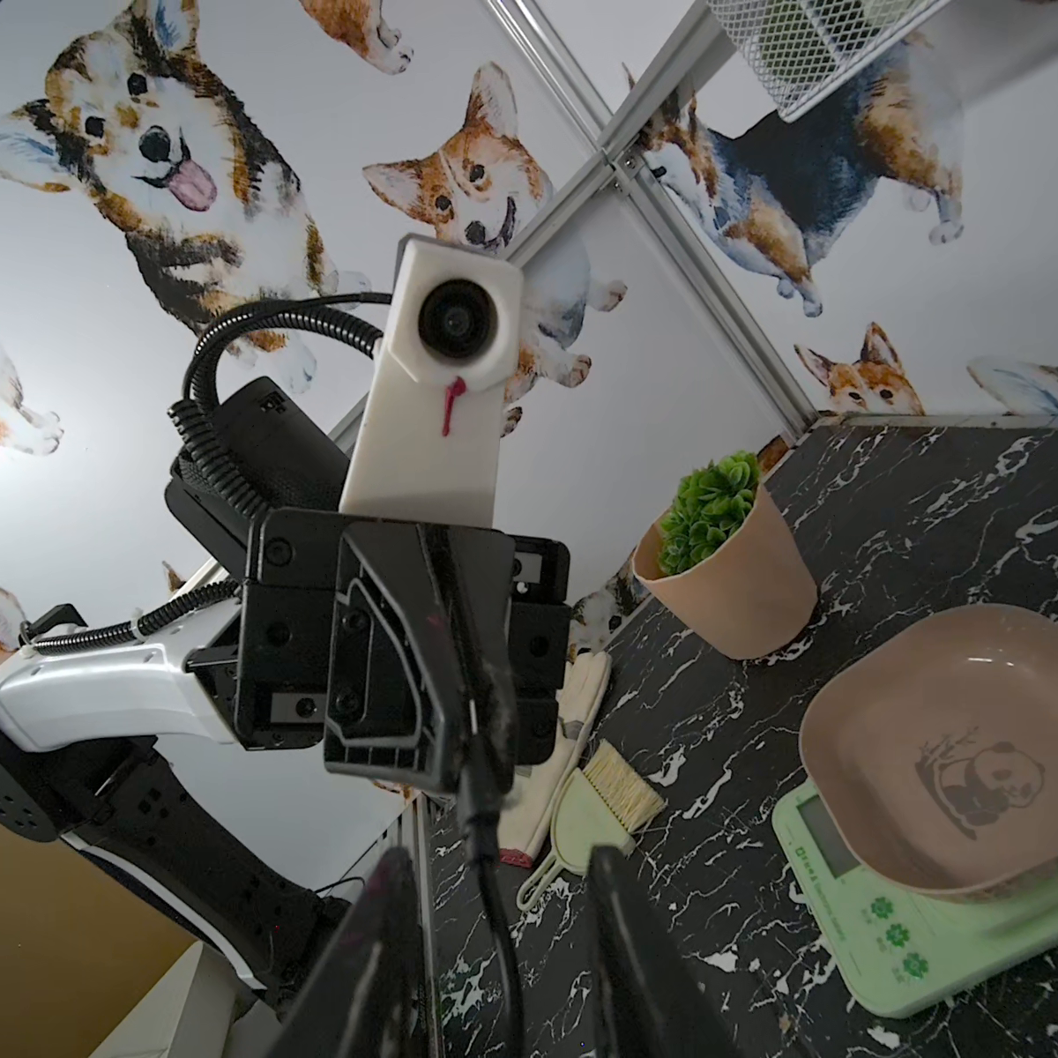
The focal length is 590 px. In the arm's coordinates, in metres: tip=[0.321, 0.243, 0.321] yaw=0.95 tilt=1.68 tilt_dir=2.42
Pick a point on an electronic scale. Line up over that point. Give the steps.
Electronic scale: pixel (964, 926)
Spot straight below the gripper: (507, 874)
Offset right in the picture: about 0.050 m
Offset up in the picture: about 0.142 m (measured parallel to the ground, though from here the point appears below the landing spot)
Picture right, in the arm's axes = (cos(yaw), sin(yaw)) = (cos(0.95), sin(0.95)) = (0.582, 0.813)
Picture up, in the arm's axes = (-sin(yaw), cos(yaw)) = (-0.813, 0.582)
Move = offset right * picture right + offset up * picture up = 0.050 * (0.582, 0.813) + 0.142 * (-0.813, 0.582) = (-0.086, 0.123) m
New position = tip + move = (0.321, 0.243) + (-0.086, 0.123) = (0.235, 0.366) m
Length of the move = sqrt((-0.086)^2 + 0.123^2) = 0.150 m
Already lined up (within 0.02 m)? 0.150 >= 0.02, so no
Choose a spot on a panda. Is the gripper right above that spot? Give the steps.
Panda: pixel (982, 748)
Spot straight below the gripper: (507, 874)
Offset right in the picture: about 0.114 m
Offset up in the picture: about 0.200 m
Picture right, in the arm's axes = (cos(yaw), sin(yaw)) = (cos(0.95), sin(0.95)) = (0.582, 0.813)
Picture up, in the arm's axes = (-sin(yaw), cos(yaw)) = (-0.813, 0.582)
Move = offset right * picture right + offset up * picture up = 0.114 * (0.582, 0.813) + 0.200 * (-0.813, 0.582) = (-0.096, 0.209) m
New position = tip + move = (0.321, 0.243) + (-0.096, 0.209) = (0.225, 0.452) m
Length of the move = sqrt((-0.096)^2 + 0.209^2) = 0.230 m
Lined up (within 0.02 m)? 0.230 >= 0.02, so no
